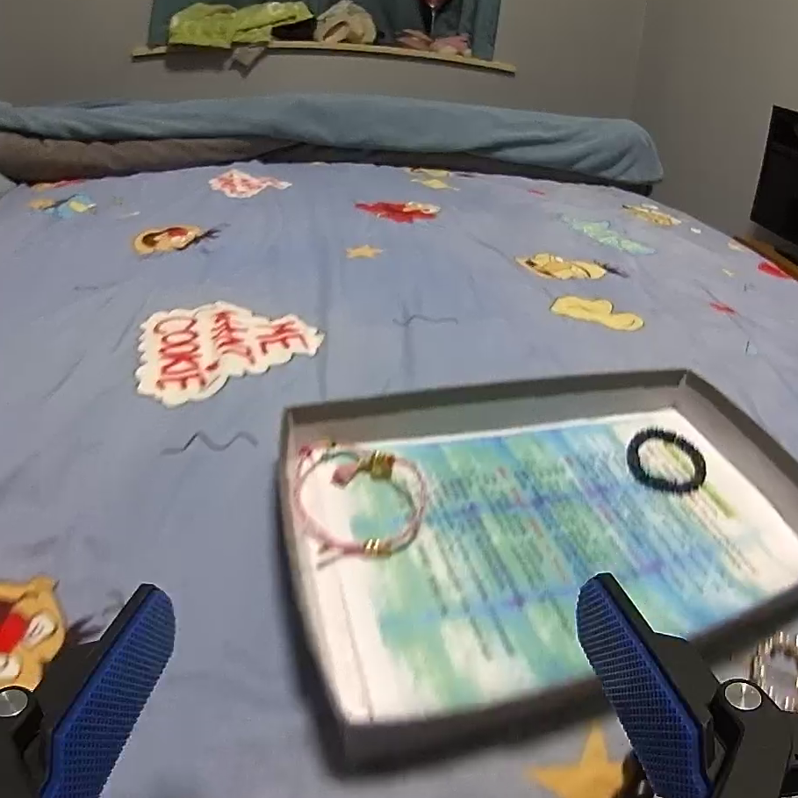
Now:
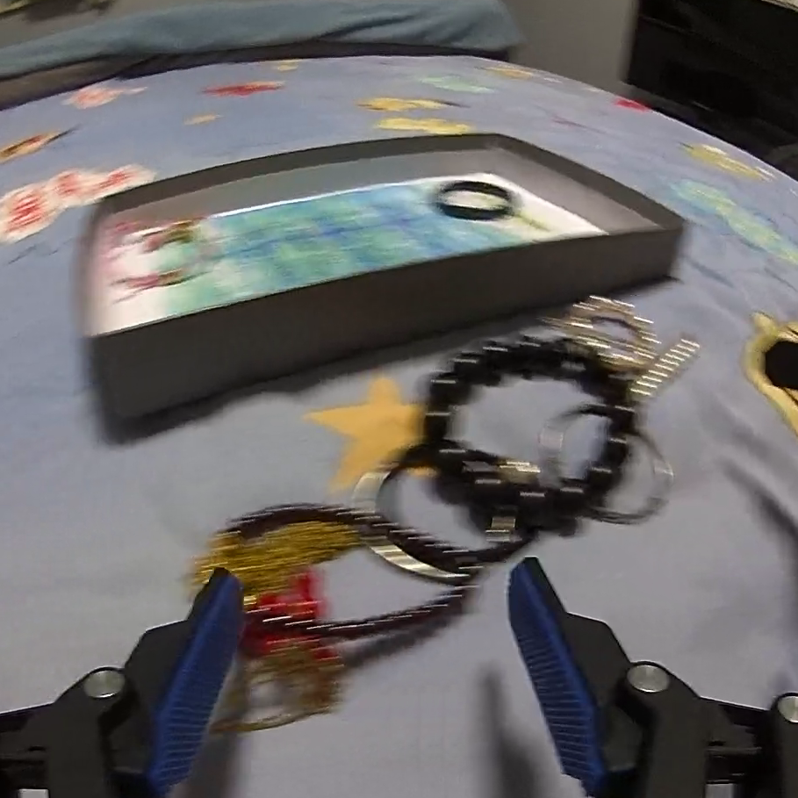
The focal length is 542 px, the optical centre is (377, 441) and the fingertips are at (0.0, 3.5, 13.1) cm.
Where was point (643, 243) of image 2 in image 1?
out of view
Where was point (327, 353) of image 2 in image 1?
[553, 713]
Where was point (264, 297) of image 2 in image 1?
[517, 699]
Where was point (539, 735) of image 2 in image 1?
out of view
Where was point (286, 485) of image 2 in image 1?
out of view
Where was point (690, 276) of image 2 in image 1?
out of view
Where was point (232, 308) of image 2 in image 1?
[488, 710]
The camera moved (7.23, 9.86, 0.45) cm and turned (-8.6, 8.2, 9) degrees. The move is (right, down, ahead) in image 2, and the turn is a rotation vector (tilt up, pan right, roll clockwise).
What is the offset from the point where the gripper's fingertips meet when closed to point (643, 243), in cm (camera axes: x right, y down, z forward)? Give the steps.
Same point in image 1: out of view, so can't triangulate
Estimated depth ≈ 23.4 cm
Right of the camera ≈ 13.3 cm
Down from the camera ≈ -9.9 cm
Offset = (right, down, depth) - fingertips = (13.3, -9.9, 23.4) - (0.0, 3.5, 13.1) = (13.3, -13.4, 10.3) cm
If I closed now, would that point be between the fingertips? no
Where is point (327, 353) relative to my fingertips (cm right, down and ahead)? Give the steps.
Same point in image 1: (553, 713)
Lens distortion: too large to triangulate
Estimated depth ≈ 20.0 cm
Right of the camera = (x - centre x) · depth / focal length = (327 - 377) · 20.0 / 542 = -1.8 cm
Down from the camera = (y - centre y) · depth / focal length = (353 - 441) · 20.0 / 542 = -3.2 cm
Offset = (right, down, depth) - fingertips = (-1.8, -3.2, 20.0) - (0.0, 3.5, 13.1) = (-1.8, -6.7, 6.9) cm
If I closed now, would that point be between the fingertips? no
